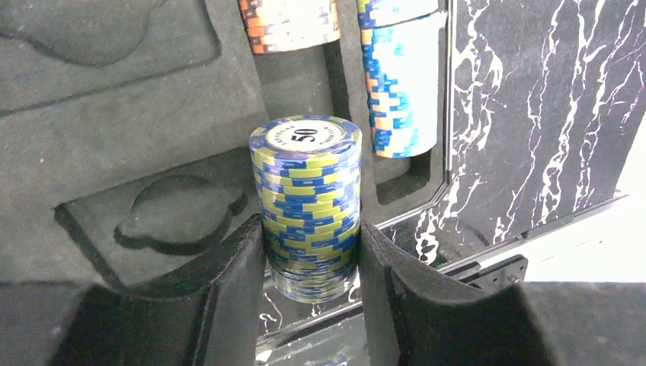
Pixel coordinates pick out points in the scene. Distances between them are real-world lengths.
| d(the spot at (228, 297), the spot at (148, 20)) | 0.121 m |
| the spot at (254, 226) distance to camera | 0.128 m |
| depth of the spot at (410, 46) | 0.149 m |
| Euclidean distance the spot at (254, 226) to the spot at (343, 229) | 0.034 m |
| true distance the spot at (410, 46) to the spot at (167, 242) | 0.166 m |
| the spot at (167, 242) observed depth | 0.189 m |
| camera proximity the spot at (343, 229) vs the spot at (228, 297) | The spot at (228, 297) |
